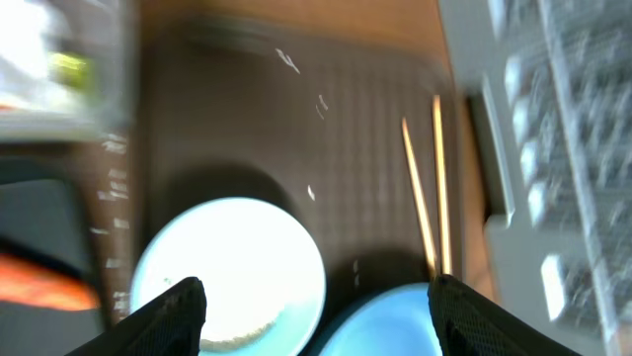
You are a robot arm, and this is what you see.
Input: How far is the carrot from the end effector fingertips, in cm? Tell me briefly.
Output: The distance separating the carrot from the fingertips is 19.7cm.
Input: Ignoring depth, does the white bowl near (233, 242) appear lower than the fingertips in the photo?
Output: No.
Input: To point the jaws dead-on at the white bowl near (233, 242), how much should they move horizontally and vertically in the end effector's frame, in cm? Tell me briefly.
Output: It's 6.3cm left and 7.6cm down.
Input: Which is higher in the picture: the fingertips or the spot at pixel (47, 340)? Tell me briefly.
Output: The fingertips are higher in the picture.
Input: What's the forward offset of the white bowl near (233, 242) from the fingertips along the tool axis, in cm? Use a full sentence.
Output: Projected onto the approach axis, the distance from the fingertips to the white bowl comes to 12.3cm.
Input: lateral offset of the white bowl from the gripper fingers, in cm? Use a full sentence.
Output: The lateral shift required before the jaws line up with the white bowl is 6.3cm left.
